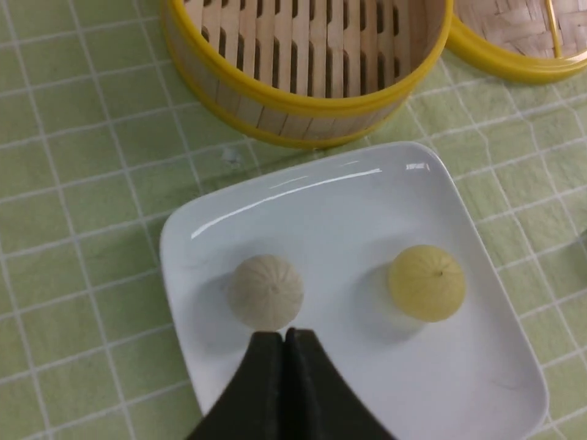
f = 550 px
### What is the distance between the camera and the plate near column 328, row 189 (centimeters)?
43 cm.

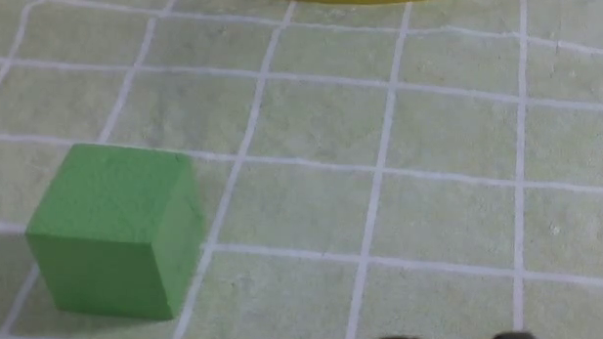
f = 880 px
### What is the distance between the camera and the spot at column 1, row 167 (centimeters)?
31 cm.

